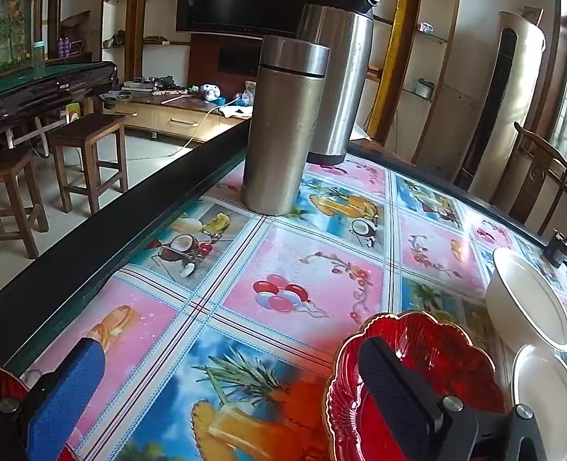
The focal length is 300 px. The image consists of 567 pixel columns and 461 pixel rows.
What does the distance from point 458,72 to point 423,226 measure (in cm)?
202.0

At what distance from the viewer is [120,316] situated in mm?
181

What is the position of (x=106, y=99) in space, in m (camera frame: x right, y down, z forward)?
(-0.974, -0.780, 1.397)

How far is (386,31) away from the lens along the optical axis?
5.757 ft

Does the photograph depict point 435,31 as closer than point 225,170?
No

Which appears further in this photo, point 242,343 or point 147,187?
point 147,187

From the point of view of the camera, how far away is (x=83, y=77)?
1.194 m

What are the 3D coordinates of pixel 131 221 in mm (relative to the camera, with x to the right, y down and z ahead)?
(-146, -10, 266)

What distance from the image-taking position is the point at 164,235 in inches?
10.21

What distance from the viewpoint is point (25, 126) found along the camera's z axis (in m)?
1.195

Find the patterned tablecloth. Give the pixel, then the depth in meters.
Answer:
(294, 283), 0.253 meters

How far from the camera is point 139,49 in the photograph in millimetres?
2168

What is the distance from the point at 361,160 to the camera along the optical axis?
0.543m

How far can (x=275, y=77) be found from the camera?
0.810 feet

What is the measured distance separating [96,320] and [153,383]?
0.208 feet

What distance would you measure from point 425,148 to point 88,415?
2342mm

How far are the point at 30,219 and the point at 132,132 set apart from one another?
1.491 m

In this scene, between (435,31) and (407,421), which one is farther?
(435,31)
